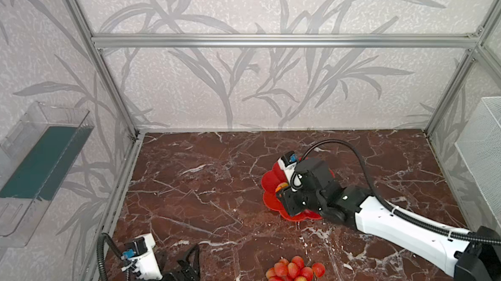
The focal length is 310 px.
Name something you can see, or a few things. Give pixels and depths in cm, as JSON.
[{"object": "red fake grape bunch", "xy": [287, 278], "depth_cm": 83.1}]
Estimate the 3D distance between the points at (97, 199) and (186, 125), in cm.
42.4
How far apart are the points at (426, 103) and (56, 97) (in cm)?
123.0
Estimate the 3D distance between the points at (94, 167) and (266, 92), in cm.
63.6
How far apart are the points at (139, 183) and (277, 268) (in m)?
0.58
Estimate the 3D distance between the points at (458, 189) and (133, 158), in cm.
120.0
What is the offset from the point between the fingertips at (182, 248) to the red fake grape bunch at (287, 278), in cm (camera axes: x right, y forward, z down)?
24.9, 11.6, 11.3
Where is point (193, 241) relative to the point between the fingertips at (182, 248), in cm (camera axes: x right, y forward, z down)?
-2.9, 23.0, 4.5
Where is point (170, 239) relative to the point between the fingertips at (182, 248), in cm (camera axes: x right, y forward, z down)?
-10.1, 23.4, 3.9
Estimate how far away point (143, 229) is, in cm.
96.8
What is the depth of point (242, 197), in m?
1.04
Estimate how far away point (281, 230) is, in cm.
96.8
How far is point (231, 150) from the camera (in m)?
1.18
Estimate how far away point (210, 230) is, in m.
0.97
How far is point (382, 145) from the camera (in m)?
1.20
